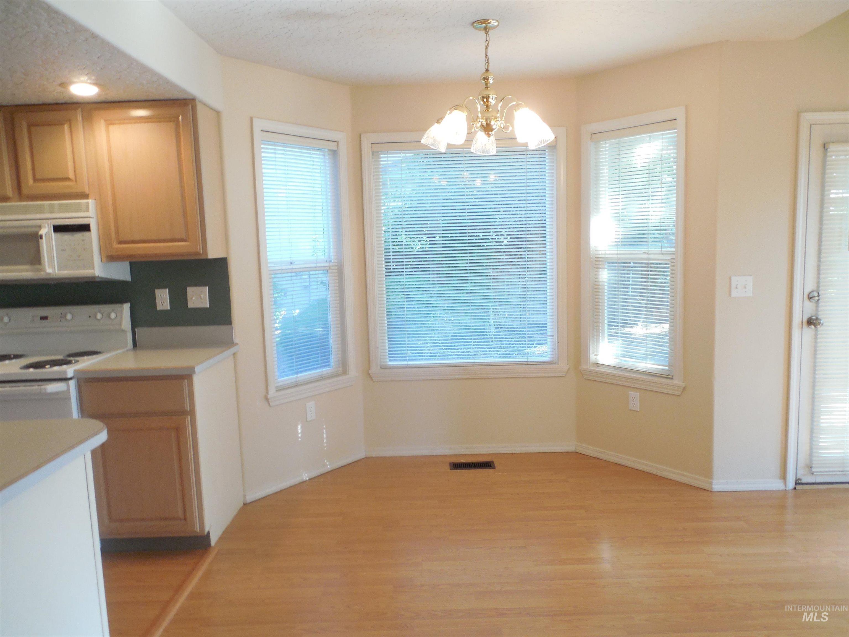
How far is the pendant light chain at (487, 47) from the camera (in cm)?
295.1
